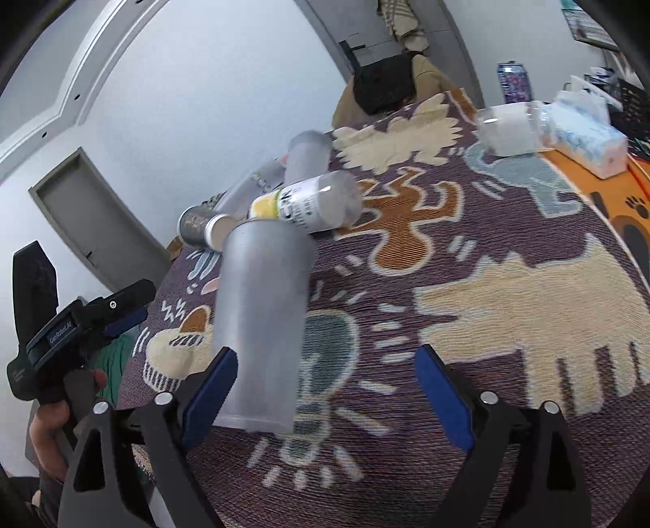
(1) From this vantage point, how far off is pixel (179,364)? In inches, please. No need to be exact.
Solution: 10in
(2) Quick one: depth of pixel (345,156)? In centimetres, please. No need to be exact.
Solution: 45cm
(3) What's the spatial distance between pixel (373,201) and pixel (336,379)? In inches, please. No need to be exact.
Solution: 8in
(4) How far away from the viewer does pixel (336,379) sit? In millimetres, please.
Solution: 163mm
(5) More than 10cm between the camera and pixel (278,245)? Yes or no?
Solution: yes
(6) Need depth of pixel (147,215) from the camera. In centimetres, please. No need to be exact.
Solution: 229cm
